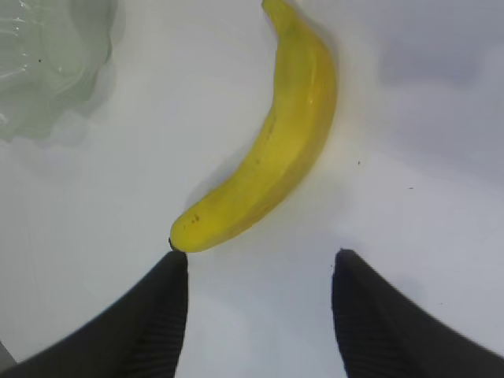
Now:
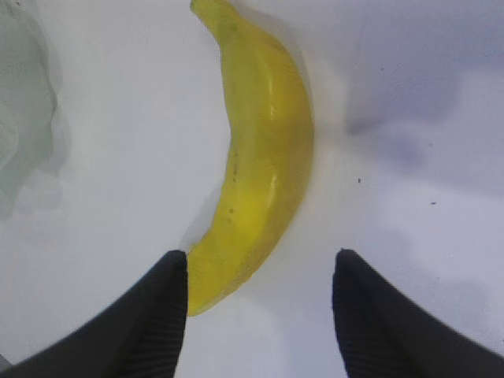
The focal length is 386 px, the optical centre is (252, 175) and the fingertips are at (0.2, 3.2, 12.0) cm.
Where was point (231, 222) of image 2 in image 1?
[254, 171]
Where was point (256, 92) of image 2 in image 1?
[301, 78]
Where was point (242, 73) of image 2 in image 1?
[293, 62]
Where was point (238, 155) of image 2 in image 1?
[276, 119]
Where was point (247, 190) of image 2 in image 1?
[276, 148]
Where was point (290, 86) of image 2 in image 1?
[326, 81]
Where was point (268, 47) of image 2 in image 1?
[319, 48]
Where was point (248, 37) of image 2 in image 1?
[304, 36]
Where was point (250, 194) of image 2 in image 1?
[277, 151]
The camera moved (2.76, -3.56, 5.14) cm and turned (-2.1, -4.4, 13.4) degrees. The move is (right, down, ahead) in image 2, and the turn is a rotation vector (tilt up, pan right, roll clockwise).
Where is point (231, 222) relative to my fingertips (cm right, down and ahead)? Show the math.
In image 1: (254, 171)
Lens distortion: small
Corrected for the turn = (254, 171) rotated by (2.1, 4.4, -13.4) degrees = (281, 153)
Parallax in y = 153 - 222 = -69 px
Pixels from centre = 153 - 175 = -22 px
Depth = (focal length * move down - pixels from centre * move ahead) / parallax = (386 * (-3.56) - (-22) * 5.14) / (-69) = (-1374.16 - (-113.08)) / (-69) = -1261.08 / (-69) = 18.3 cm
Right of the camera = (x - centre x) * depth / focal length = (231 - 252) * 18.3 / 386 = -1.0 cm
Down from the camera = (y - centre y) * depth / focal length = (222 - 175) * 18.3 / 386 = 2.2 cm
Offset = (right, down, depth) - fingertips = (-1.0, 2.2, 18.3) - (0.2, 3.2, 12.0) = (-1.2, -1.0, 6.3) cm
Between the fingers? no
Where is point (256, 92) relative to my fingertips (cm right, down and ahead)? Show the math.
In image 1: (301, 78)
Lens distortion: small
Corrected for the turn = (301, 78) rotated by (2.1, 4.4, -13.4) degrees = (306, 49)
Parallax in x = 306 - 256 = 50 px
Pixels from centre = 306 - 252 = 54 px
Depth = (focal length * move right - pixels from centre * move ahead) / parallax = (386 * 2.76 - 54 * 5.14) / 50 = (1065.36 - 277.56) / 50 = 787.8 / 50 = 15.8 cm
Right of the camera = (x - centre x) * depth / focal length = (256 - 252) * 15.8 / 386 = 0.2 cm
Down from the camera = (y - centre y) * depth / focal length = (92 - 175) * 15.8 / 386 = -3.4 cm
Offset = (right, down, depth) - fingertips = (0.2, -3.4, 15.8) - (0.2, 3.2, 12.0) = (0.0, -6.6, 3.8) cm
Between the fingers? no
